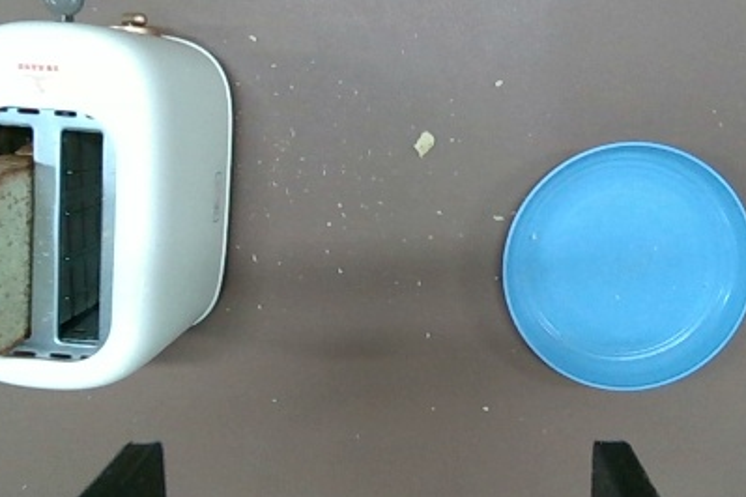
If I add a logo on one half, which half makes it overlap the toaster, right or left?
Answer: Left
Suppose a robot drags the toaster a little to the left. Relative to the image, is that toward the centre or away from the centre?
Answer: Away from the centre
